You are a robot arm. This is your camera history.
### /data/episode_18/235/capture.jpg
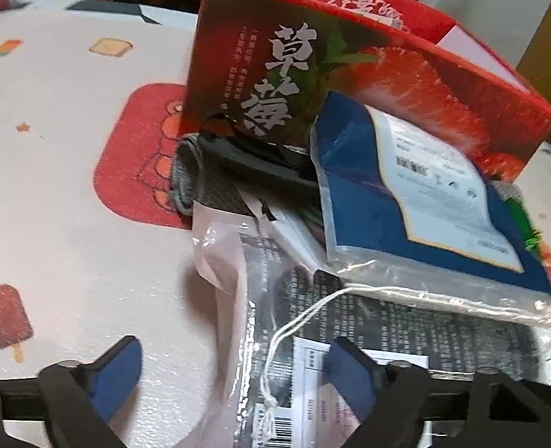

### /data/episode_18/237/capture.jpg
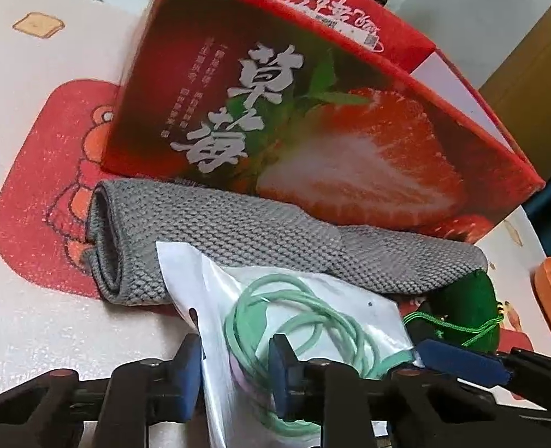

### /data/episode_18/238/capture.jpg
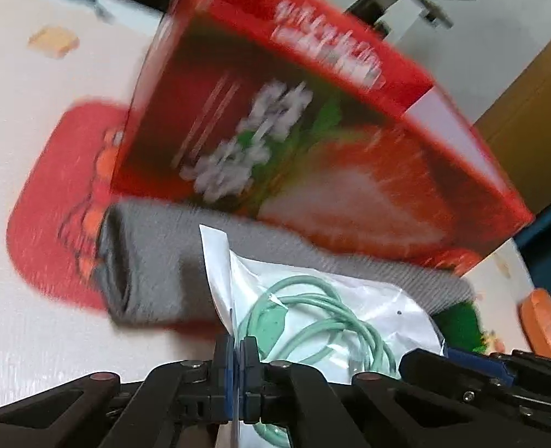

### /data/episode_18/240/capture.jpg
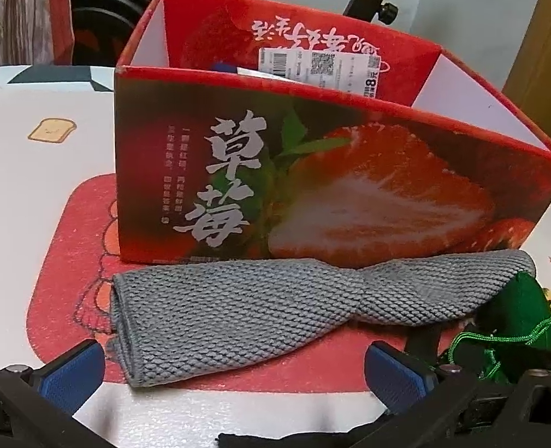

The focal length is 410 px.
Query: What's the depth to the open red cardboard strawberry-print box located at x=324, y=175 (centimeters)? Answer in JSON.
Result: {"result_cm": 21.6}
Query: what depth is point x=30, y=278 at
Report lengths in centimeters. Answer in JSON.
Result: {"result_cm": 21.5}
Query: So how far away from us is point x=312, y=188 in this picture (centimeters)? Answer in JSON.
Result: {"result_cm": 22.2}
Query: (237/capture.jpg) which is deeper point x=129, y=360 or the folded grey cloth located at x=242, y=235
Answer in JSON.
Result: {"result": "folded grey cloth located at x=242, y=235"}
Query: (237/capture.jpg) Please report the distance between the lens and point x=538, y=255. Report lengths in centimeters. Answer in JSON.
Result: {"result_cm": 56.9}
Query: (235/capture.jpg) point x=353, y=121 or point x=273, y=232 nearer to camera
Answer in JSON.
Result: {"result": "point x=273, y=232"}
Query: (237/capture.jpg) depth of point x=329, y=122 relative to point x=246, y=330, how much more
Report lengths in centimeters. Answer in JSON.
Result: {"result_cm": 4.9}
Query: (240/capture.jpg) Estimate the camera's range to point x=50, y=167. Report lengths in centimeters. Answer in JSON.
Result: {"result_cm": 29.5}
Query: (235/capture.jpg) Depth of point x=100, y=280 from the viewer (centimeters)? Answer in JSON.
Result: {"result_cm": 19.8}
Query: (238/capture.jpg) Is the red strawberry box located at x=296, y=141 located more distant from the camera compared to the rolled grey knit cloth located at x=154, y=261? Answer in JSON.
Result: {"result": true}
